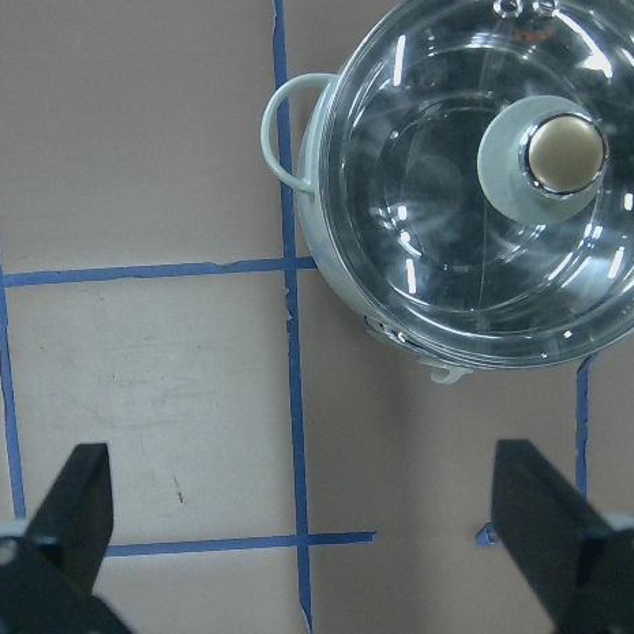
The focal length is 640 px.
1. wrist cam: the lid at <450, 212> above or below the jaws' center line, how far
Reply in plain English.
The up/down move of the end effector in its own frame that lines it up with the lid at <450, 212> is 43mm up.
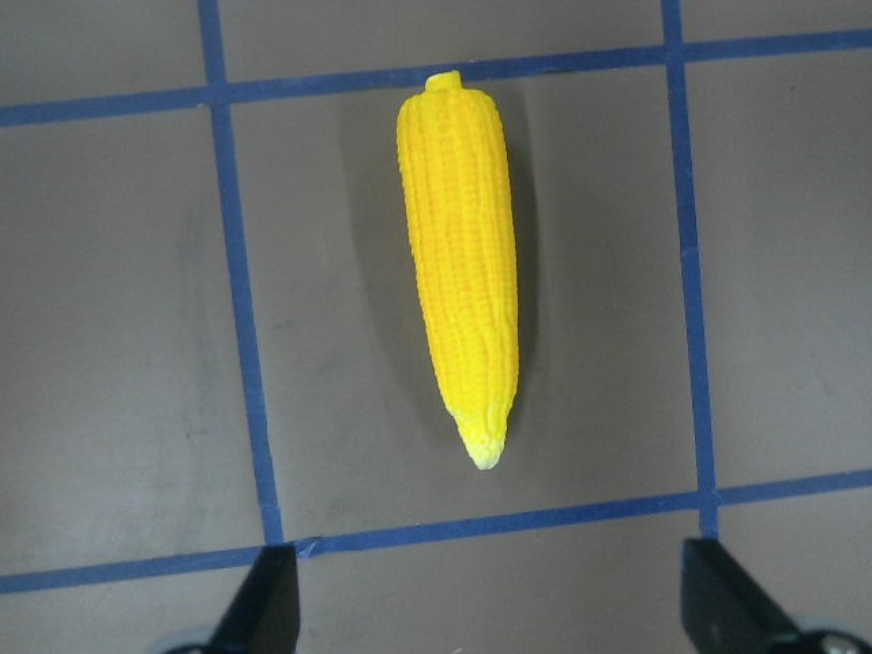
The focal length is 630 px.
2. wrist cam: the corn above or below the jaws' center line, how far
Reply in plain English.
The up/down move of the end effector in its own frame that lines it up with the corn is 75mm up.
